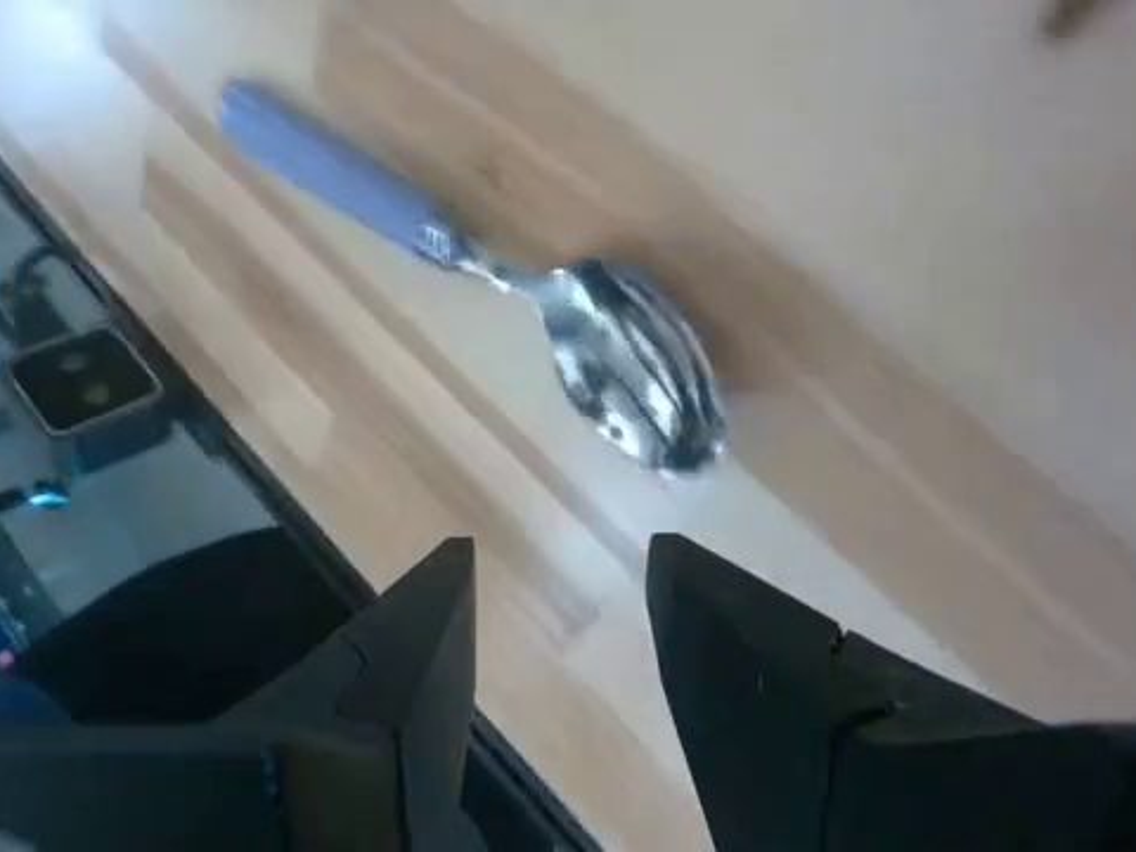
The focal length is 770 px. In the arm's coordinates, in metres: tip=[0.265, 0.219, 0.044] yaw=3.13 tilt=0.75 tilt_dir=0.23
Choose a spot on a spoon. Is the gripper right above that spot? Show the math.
Spoon: at (625, 351)
Going straight down, the gripper lands at: (698, 460)
Gap right in the image ≈ -0.019 m
Gap up in the image ≈ 0.014 m
Image right, in the arm's axes = (cos(yaw), sin(yaw)) = (cos(3.13), sin(3.13)) = (-1.000, 0.012)
Image up, in the arm's axes = (-sin(yaw), cos(yaw)) = (-0.012, -1.000)
Move = gap right × image right + gap up × image up = -0.019 × (-1.000, 0.012) + 0.014 × (-0.012, -1.000) = (0.019, -0.014) m
New position = tip + move = (0.265, 0.219) + (0.019, -0.014) = (0.284, 0.205) m
Distance to move = √(0.019² + (-0.014)²) = 0.024 m
Lined up (within 0.02 m)? 0.024 ≥ 0.02, so no
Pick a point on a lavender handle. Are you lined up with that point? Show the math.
Lavender handle: at (275, 133)
Going straight down, the gripper lands at: (698, 460)
Gap right in the image ≈ -0.134 m
Gap up in the image ≈ 0.038 m
Image right, in the arm's axes = (cos(yaw), sin(yaw)) = (cos(3.13), sin(3.13)) = (-1.000, 0.012)
Image up, in the arm's axes = (-sin(yaw), cos(yaw)) = (-0.012, -1.000)
Move = gap right × image right + gap up × image up = -0.134 × (-1.000, 0.012) + 0.038 × (-0.012, -1.000) = (0.134, -0.040) m
New position = tip + move = (0.265, 0.219) + (0.134, -0.040) = (0.399, 0.179) m
Distance to move = √(0.134² + (-0.040)²) = 0.140 m
Lined up (within 0.02 m)? 0.140 ≥ 0.02, so no
